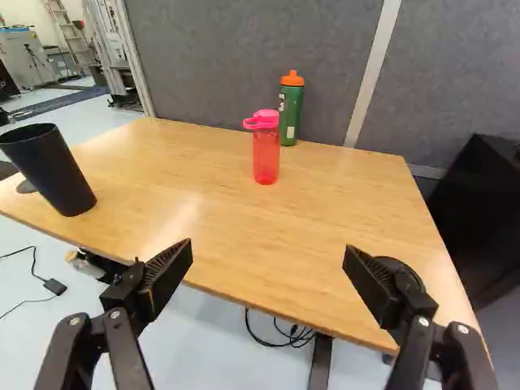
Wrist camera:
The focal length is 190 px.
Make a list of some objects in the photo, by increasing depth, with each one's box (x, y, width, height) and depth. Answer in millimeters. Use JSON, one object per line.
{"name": "pink water bottle", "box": [243, 109, 37, 75], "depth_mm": 413}
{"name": "green bottle", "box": [279, 70, 25, 76], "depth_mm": 576}
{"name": "black power adapter", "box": [44, 278, 23, 18], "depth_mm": 957}
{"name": "ladder", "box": [42, 0, 54, 72], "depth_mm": 5257}

